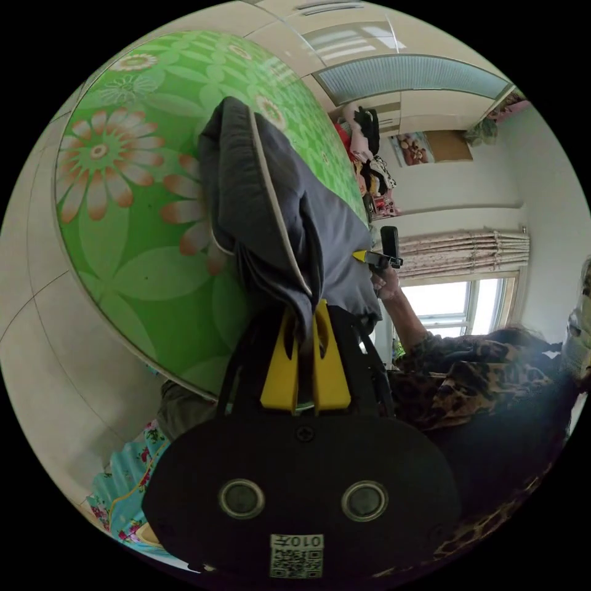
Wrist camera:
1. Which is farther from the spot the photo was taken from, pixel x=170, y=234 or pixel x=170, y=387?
pixel x=170, y=387
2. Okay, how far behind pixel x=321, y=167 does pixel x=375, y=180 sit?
103 cm
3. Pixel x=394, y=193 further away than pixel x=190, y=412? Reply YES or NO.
YES
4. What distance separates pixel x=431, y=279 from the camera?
170 cm
